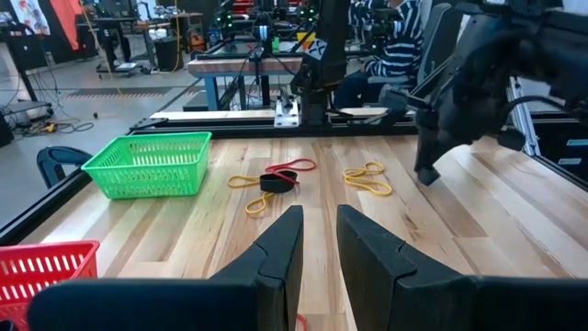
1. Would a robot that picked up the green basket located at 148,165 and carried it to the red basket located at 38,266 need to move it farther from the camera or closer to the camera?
closer
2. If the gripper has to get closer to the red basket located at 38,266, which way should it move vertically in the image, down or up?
down
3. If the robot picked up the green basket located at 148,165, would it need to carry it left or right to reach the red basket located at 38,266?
left
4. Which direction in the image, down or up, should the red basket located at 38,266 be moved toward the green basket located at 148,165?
up
